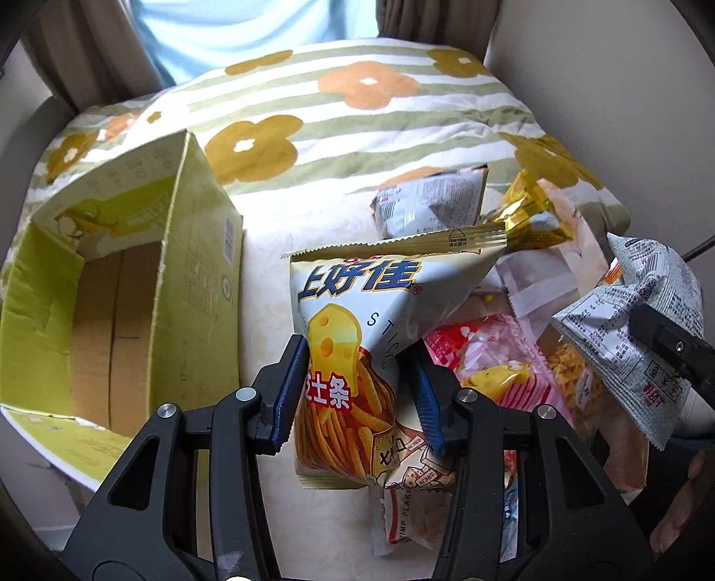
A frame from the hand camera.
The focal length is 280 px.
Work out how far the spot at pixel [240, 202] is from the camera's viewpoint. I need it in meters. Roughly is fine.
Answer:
Looks like 0.51 m.
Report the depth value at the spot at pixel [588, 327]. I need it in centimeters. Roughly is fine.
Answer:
Approximately 13 cm.
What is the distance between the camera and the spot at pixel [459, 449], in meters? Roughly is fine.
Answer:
Estimated at 0.06 m.
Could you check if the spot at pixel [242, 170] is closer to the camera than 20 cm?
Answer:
no
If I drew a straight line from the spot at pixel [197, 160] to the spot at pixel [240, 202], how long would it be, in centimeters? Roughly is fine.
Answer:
roughly 37 cm
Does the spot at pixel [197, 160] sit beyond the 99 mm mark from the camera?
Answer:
yes
